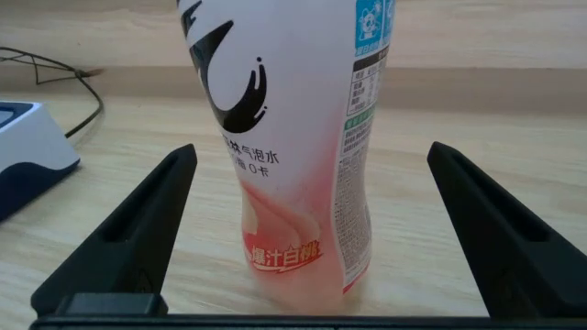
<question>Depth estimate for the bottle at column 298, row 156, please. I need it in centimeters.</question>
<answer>9.4 cm</answer>
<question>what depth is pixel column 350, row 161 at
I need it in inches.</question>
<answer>4.1 in</answer>
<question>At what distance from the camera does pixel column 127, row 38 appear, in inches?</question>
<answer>21.7 in</answer>
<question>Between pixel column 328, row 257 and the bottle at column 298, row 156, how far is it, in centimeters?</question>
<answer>5.5 cm</answer>
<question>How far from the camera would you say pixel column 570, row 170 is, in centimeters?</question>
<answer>23.0 cm</answer>
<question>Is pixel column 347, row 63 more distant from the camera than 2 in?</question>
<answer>Yep</answer>
